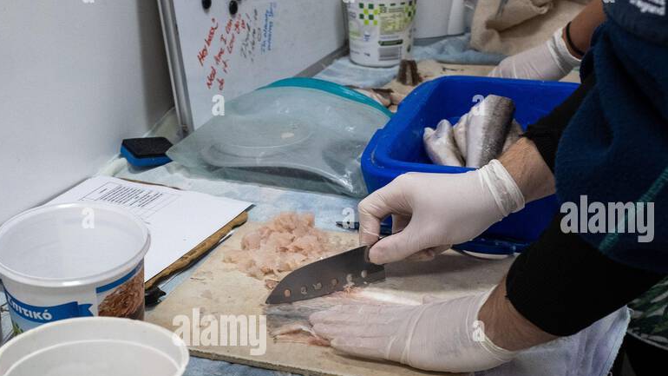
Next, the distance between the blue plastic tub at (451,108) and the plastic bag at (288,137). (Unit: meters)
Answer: It comes to 0.21 m.
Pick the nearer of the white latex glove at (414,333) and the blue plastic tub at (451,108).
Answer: Looks like the white latex glove.
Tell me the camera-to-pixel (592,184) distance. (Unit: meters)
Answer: Somewhere near 1.13 m.
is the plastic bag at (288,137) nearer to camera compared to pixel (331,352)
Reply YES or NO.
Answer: NO.
